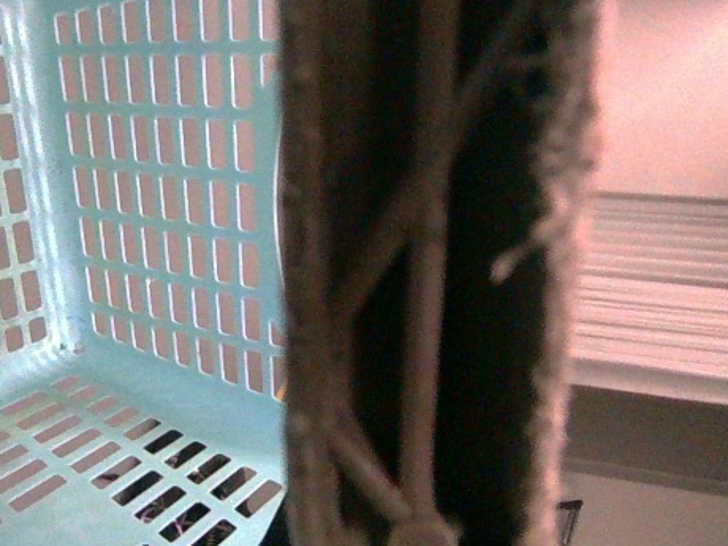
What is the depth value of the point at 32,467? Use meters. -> Depth: 0.274 meters.
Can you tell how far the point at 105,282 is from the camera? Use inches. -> Roughly 13.1 inches from the viewpoint.
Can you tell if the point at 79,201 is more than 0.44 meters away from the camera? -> no
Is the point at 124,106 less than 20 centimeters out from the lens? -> no
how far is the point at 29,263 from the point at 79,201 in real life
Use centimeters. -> About 4.4 centimeters, straight-line.
